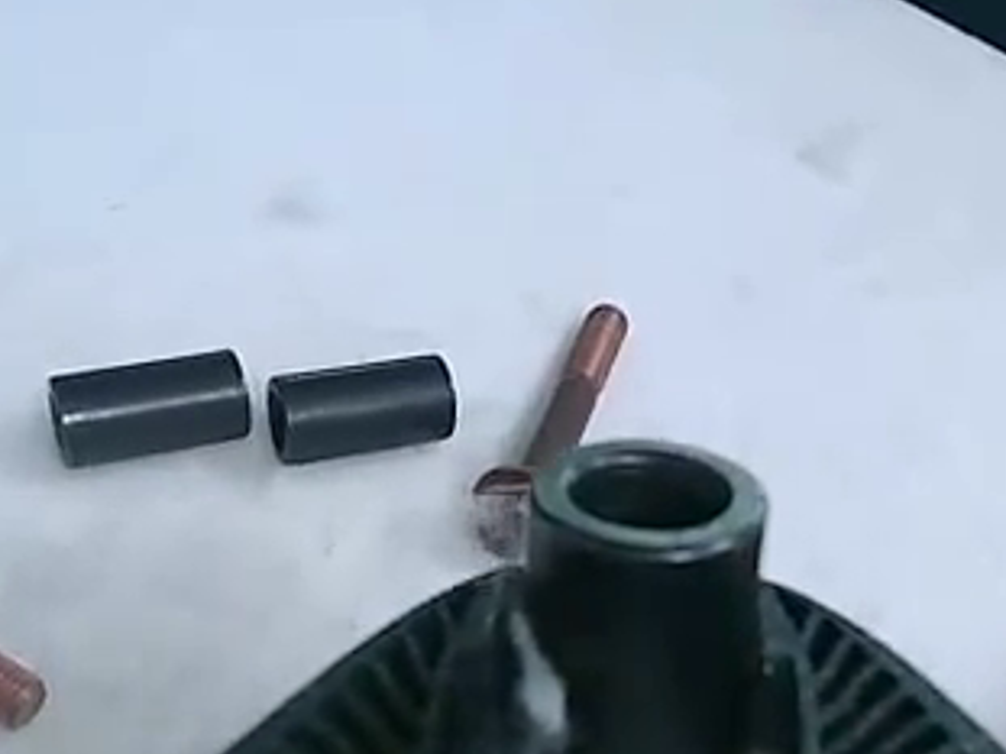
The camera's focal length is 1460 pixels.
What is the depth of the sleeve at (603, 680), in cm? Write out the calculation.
Physical size ≈ 2.0 cm
Opposite edges: (517, 678), (760, 684)
Size in the image = √((760 − 517)² + (684 − 678)²) = 243 px
Depth = focal length × physical size / size in the image = 1460 × 2.0 / 243 = 12.0 cm
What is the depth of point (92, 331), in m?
0.295
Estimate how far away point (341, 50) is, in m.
0.383
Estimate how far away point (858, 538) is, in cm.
30.0
